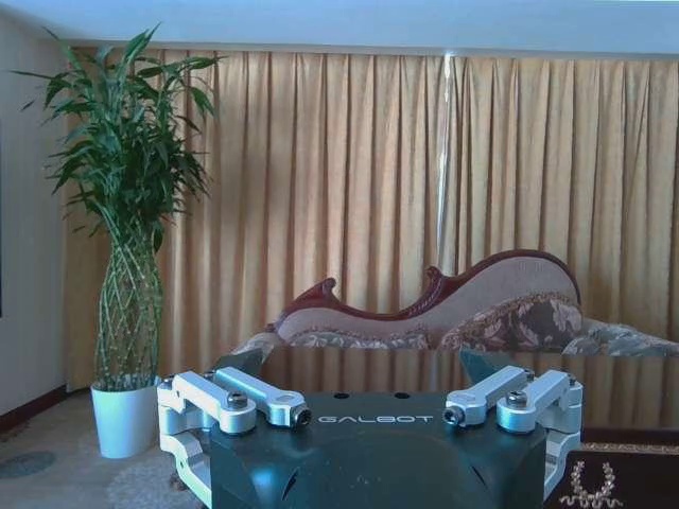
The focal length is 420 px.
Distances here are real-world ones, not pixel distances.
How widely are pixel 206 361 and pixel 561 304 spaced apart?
2.16m

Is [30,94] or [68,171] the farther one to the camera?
[30,94]

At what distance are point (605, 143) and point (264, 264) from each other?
2.47 metres

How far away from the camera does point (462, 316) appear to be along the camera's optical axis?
219.5 centimetres

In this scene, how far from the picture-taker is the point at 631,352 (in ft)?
4.97

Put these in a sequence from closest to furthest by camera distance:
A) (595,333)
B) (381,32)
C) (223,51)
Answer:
(595,333)
(381,32)
(223,51)

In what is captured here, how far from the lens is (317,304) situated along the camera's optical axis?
7.455 feet

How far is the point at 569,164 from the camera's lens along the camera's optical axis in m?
2.81

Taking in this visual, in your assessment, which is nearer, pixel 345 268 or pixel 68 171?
pixel 68 171

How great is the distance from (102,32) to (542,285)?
2.88 meters

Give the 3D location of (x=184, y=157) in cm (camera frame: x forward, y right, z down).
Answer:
(226.0, -85.3, -55.8)

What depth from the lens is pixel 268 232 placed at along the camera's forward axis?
283.4 cm

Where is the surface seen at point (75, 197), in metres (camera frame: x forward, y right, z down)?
(2.004, -1.284, -0.302)

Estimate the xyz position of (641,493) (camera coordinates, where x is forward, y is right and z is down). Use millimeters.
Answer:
(666, 482, 375)

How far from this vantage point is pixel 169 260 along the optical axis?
2.82 m

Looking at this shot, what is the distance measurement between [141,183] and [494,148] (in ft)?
7.24

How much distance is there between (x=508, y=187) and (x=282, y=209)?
1.54 m

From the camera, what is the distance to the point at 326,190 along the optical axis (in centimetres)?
282.2

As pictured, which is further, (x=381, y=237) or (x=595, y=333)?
(x=381, y=237)

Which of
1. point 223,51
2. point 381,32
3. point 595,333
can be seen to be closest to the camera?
point 595,333

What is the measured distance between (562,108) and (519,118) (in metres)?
0.29

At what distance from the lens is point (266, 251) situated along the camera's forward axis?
112.06 inches

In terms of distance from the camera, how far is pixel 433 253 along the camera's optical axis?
9.216ft
